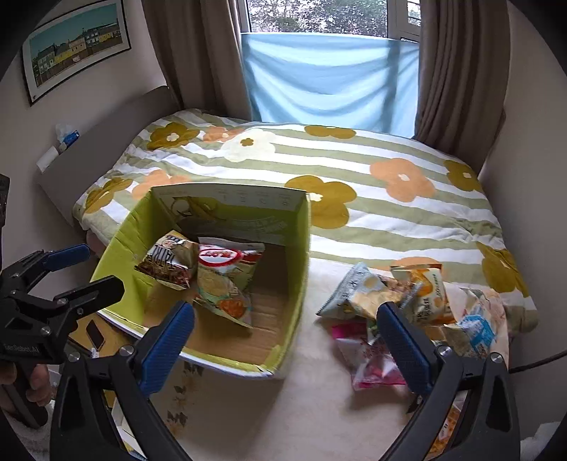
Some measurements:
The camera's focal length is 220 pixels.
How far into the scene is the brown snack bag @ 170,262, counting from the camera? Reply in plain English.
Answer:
The scene depth at the brown snack bag @ 170,262 is 31.6 cm.
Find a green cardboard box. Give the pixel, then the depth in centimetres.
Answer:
301,270, 25.2 cm
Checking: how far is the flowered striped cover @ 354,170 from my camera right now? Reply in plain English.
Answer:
Looking through the camera, the flowered striped cover @ 354,170 is about 82.1 cm away.
